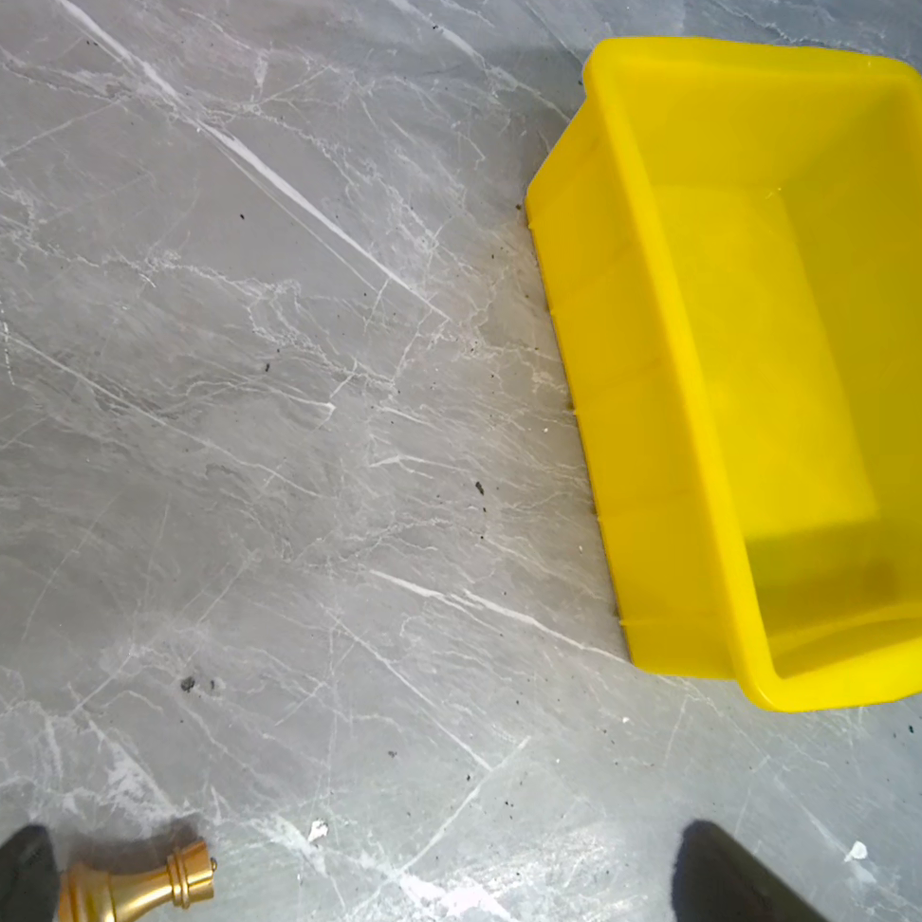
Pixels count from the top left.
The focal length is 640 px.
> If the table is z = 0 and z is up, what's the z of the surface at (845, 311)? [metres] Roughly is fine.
0.02 meters.
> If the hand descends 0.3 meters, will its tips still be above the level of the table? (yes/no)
No.
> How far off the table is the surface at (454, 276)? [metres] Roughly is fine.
0.00 meters.
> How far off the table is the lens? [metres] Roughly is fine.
0.25 meters.
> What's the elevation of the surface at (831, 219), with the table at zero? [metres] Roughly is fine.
0.03 meters.
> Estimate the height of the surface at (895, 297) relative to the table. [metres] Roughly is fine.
0.04 meters.
